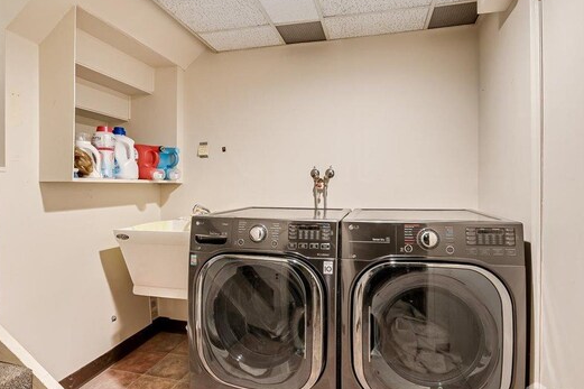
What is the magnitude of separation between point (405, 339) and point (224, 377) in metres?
0.87

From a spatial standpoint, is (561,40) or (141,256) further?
(141,256)

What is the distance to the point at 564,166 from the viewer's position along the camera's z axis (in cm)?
96

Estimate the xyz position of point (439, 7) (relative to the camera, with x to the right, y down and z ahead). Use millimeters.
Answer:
(885, -1117, 1726)

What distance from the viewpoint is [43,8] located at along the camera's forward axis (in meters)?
1.59

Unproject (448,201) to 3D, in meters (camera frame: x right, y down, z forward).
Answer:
(1.07, 0.04, 1.99)

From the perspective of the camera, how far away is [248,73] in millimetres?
2372

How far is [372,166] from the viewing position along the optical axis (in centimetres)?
211

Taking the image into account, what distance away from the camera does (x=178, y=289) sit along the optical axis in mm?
1946

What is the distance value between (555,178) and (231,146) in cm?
201

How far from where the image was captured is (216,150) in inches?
96.6

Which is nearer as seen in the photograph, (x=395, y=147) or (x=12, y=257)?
(x=12, y=257)

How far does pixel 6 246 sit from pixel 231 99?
1578 mm

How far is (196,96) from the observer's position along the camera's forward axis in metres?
2.51

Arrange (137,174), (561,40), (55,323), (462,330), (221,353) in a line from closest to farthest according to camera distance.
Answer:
(561,40)
(462,330)
(221,353)
(55,323)
(137,174)

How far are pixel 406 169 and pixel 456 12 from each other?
3.32ft

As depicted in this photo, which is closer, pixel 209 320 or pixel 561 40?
pixel 561 40

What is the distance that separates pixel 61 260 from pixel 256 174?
1268 millimetres

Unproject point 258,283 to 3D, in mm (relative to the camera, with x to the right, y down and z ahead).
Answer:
(-153, 419, 1478)

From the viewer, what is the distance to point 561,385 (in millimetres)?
1004

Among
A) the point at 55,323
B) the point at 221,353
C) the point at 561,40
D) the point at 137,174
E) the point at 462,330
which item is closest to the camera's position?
the point at 561,40

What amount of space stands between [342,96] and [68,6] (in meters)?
1.62

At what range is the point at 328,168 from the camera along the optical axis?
209 centimetres
